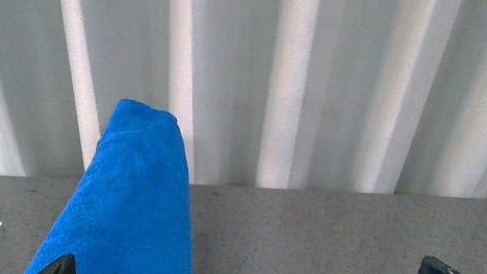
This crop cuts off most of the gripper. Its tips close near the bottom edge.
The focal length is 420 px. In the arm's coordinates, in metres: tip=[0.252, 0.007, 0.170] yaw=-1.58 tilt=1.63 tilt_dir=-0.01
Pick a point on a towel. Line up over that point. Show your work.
Towel: at (127, 242)
Spot straight below the gripper: below the picture
Offset right in the picture ≈ -0.067 m
Offset up in the picture ≈ 0.196 m
Picture right, in the arm's axes = (cos(yaw), sin(yaw)) = (cos(-1.58), sin(-1.58)) = (-0.009, -1.000)
Picture up, in the arm's axes = (-sin(yaw), cos(yaw)) = (1.000, -0.009)
Move = offset right · picture right + offset up · picture up = -0.067 · (-0.009, -1.000) + 0.196 · (1.000, -0.009) = (0.197, 0.065) m
Target = tip + move = (0.252, 0.007) + (0.197, 0.065) = (0.449, 0.072) m
Length of the move = √(0.197² + 0.065²) = 0.207 m
Lined up before the move (within 0.02 m)? 0.207 ≥ 0.02, so no
